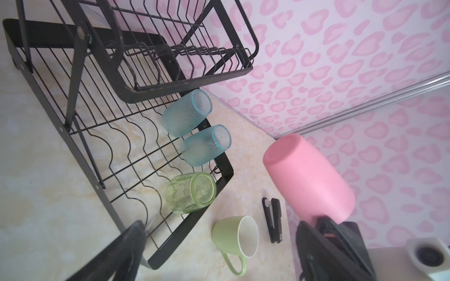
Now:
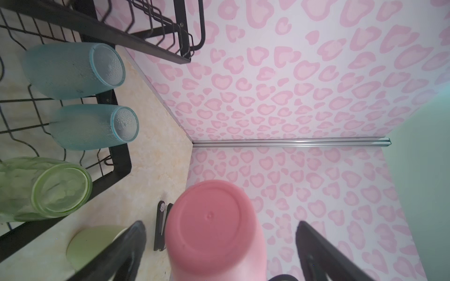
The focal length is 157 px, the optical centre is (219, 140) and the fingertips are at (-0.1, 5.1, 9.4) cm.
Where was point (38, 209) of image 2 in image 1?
[195, 201]
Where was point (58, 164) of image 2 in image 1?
[195, 173]
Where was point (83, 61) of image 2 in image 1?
[189, 106]
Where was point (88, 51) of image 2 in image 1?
[190, 98]
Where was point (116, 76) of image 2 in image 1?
[207, 106]
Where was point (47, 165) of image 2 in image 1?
[190, 175]
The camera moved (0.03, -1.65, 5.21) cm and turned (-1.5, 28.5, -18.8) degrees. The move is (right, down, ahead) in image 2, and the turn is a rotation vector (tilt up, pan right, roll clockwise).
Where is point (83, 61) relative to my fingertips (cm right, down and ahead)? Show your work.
In image 1: (189, 106)
Lens distortion: small
Corrected for the turn = (189, 106) rotated by (1.5, -28.5, 18.8) degrees = (110, 68)
Parallax in x = 110 - 83 = 27 px
Pixels from centre = 110 - 219 = -109 px
Depth = (focal length · move right - pixels from centre · move ahead) / parallax = (157 · 0.03 - (-109) · 5.21) / 27 = (4.71 - (-567.89)) / 27 = 572.6 / 27 = 21.2 cm
Right of the camera ≈ -18.3 cm
Down from the camera ≈ -10.0 cm
From the fingertips = (right, down, depth) - fingertips = (-18.3, -10.0, 21.2) - (-0.1, 5.1, 9.4) = (-18.2, -15.1, 11.8) cm
Is that point where the fingertips would close? no
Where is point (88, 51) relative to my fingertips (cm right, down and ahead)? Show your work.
In image 1: (190, 98)
Lens distortion: small
Corrected for the turn = (190, 98) rotated by (1.5, -28.5, 18.8) degrees = (115, 60)
Parallax in x = 115 - 88 = 27 px
Pixels from centre = 115 - 219 = -104 px
Depth = (focal length · move right - pixels from centre · move ahead) / parallax = (157 · 0.03 - (-104) · 5.21) / 27 = (4.71 - (-541.84)) / 27 = 546.55 / 27 = 20.2 cm
Right of the camera ≈ -16.8 cm
Down from the camera ≈ -10.7 cm
From the fingertips = (right, down, depth) - fingertips = (-16.8, -10.7, 20.2) - (-0.1, 5.1, 9.4) = (-16.7, -15.8, 10.8) cm
Is that point where the fingertips would close? no
